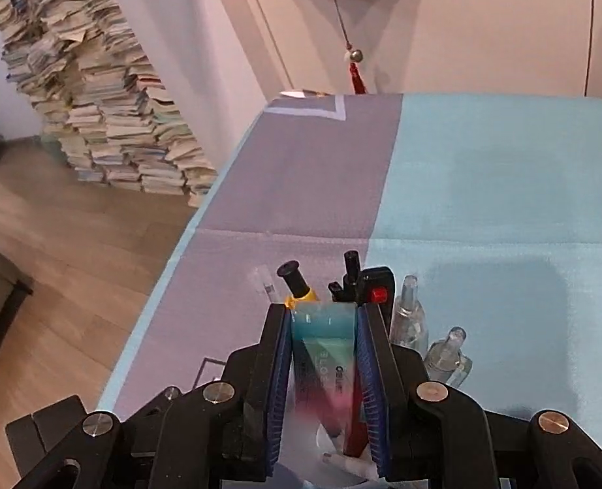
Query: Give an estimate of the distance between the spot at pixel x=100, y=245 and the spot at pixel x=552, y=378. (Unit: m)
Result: roughly 1.391 metres
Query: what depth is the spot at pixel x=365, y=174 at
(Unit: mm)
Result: roughly 347 millimetres
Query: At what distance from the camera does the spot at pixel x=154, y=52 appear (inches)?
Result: roughly 26.4 inches
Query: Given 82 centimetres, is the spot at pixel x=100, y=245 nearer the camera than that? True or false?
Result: false
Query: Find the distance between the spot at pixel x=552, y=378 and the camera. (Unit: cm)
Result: roughly 20.0 centimetres
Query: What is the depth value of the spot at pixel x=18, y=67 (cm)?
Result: roughly 104.4 centimetres
